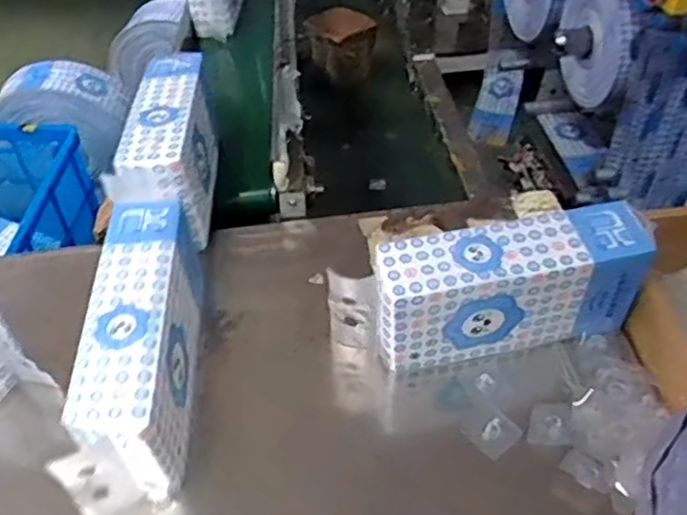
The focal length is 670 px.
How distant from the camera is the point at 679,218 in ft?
3.275

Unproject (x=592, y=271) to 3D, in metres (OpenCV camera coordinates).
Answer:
(0.308, 0.017, 0.826)

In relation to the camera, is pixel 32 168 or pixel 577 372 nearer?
pixel 577 372

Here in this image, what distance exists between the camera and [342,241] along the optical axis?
1095 millimetres

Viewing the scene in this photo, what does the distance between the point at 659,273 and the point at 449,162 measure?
5.832 feet

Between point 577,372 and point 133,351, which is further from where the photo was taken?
point 577,372

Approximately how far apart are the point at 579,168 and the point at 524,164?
0.667 feet

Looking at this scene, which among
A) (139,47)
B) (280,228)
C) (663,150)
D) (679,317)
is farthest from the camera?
(139,47)

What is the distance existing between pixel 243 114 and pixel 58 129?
2.134ft

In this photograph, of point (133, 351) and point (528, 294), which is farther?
point (528, 294)

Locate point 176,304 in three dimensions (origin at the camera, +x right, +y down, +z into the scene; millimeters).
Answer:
(-212, 60, 850)

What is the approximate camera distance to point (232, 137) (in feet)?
6.221

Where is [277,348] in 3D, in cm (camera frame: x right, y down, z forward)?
(-10.0, 13.8, 101.1)

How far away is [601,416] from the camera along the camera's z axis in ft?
2.741

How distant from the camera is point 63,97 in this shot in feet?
7.655

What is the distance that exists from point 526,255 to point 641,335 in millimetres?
287

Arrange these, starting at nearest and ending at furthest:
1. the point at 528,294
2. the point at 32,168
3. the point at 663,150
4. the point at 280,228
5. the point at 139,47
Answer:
the point at 528,294
the point at 280,228
the point at 663,150
the point at 32,168
the point at 139,47

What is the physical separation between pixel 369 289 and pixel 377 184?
2172 mm

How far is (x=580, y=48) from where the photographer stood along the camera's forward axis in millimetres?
2207

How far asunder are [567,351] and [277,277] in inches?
17.48

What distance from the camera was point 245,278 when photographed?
3.426 ft

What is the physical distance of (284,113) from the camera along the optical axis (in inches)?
48.06

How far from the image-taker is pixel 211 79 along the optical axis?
1.863 meters
